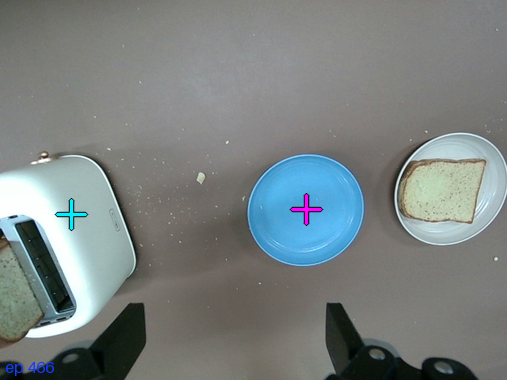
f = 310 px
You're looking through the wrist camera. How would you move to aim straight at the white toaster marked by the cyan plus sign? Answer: left 0.227 m, up 0.015 m
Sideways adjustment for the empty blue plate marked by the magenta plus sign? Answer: right 0.098 m
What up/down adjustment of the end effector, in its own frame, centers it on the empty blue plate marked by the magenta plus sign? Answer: up 0.001 m
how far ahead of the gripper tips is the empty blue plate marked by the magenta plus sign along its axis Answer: 0.377 m
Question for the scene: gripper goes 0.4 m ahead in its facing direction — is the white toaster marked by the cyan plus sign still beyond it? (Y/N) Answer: N
